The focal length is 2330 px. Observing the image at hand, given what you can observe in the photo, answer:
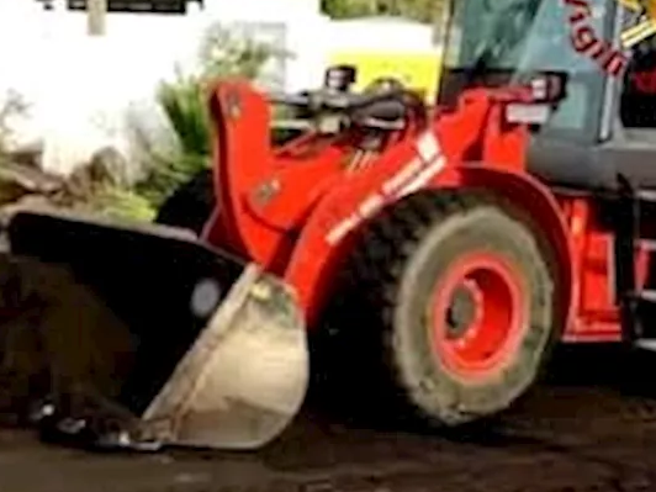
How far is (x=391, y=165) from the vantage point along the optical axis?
33.2ft

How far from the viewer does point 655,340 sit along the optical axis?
11.2 m

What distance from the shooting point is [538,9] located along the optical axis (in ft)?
37.2

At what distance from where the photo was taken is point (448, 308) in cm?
1011

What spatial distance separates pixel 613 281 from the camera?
36.8 ft

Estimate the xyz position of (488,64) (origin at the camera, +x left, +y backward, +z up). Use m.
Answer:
(-0.79, -11.55, 0.89)

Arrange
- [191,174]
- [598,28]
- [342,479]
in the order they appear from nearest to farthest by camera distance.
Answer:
1. [342,479]
2. [598,28]
3. [191,174]

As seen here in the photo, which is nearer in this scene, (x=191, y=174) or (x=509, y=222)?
(x=509, y=222)

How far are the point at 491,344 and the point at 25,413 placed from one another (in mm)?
2074

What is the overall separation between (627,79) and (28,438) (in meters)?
3.48

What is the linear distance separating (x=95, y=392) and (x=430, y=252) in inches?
61.6

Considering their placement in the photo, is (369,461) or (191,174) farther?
(191,174)

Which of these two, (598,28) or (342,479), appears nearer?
(342,479)

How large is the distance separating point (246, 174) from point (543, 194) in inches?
54.6

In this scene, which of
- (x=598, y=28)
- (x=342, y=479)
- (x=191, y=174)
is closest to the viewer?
(x=342, y=479)

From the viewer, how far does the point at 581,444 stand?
10.5 metres

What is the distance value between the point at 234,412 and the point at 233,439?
137 mm

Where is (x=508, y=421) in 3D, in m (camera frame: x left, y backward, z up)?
(-0.83, -10.85, -0.81)

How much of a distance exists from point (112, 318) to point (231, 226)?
0.74 m

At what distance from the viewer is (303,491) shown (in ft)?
29.4

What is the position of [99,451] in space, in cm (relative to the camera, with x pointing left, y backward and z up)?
(93, -945, -84)

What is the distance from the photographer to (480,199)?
10.2 m

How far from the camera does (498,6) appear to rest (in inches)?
457
